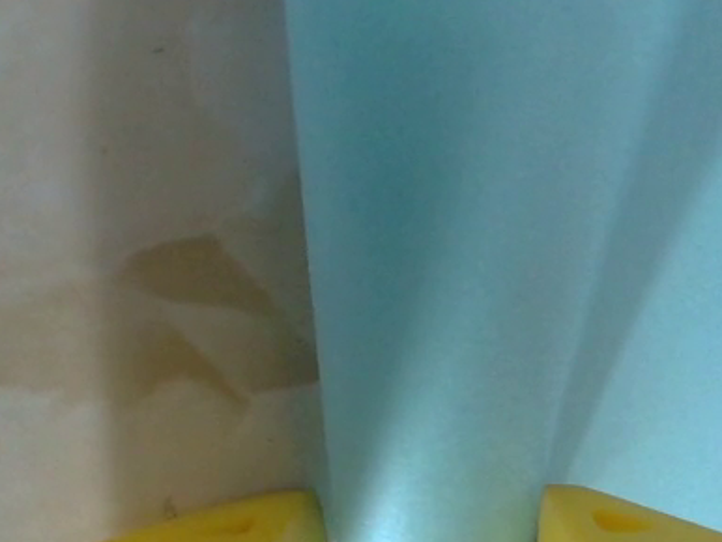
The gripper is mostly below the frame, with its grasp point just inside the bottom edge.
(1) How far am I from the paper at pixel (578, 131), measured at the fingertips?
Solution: My estimate: 52 mm.
